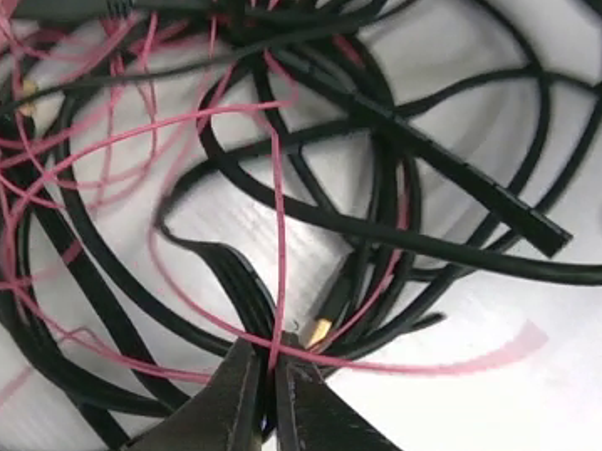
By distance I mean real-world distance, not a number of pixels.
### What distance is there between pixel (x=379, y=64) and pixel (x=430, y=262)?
Roughly 7.6 cm

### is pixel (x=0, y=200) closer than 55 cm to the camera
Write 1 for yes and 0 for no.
1

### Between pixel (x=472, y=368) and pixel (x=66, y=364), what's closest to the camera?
Pixel (x=66, y=364)

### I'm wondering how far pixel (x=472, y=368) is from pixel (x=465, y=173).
Roughly 8.1 cm

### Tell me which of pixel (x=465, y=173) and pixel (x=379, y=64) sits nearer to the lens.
Pixel (x=465, y=173)

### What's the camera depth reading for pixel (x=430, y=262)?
Roughly 24.7 cm

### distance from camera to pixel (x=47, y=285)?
Roughly 22.6 cm

